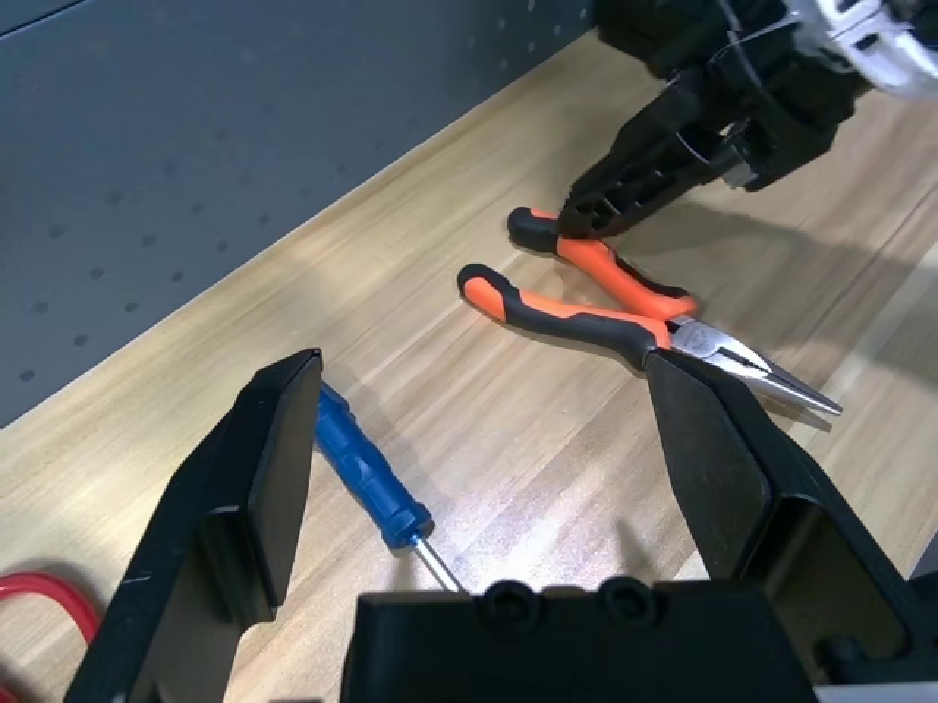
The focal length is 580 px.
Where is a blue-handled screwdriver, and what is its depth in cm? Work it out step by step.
Pixel: (368, 472)
Endpoints: (365, 506), (399, 482)
Span in the image = sqrt((399 - 365)^2 + (506 - 482)^2) = 42 px
Real span: about 1.5 cm
Depth = focal length * real span / span in the image = 580 * 1.5 / 42 = 20.7 cm
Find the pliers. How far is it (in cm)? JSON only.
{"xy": [702, 341], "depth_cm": 23.4}
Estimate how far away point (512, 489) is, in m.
0.215
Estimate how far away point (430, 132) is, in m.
0.336
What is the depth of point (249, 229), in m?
0.284
